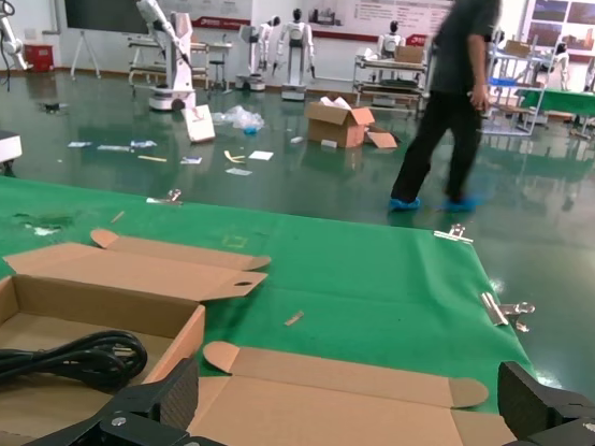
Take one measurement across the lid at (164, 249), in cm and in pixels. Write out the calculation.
True size: about 29.6 cm
Edges: (92, 237), (265, 266)
Apparent size = sqrt((265 - 92)^2 + (266 - 237)^2) = 175 px
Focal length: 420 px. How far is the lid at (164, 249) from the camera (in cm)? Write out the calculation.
Depth = focal length * true size / apparent size = 420 * 29.6 / 175 = 71.0 cm
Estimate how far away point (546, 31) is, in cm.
563.3
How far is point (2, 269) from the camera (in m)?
0.601
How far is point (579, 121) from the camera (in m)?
6.194
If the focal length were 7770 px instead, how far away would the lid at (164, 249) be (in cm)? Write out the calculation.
Depth = focal length * true size / apparent size = 7770 * 29.6 / 175 = 1314.2 cm
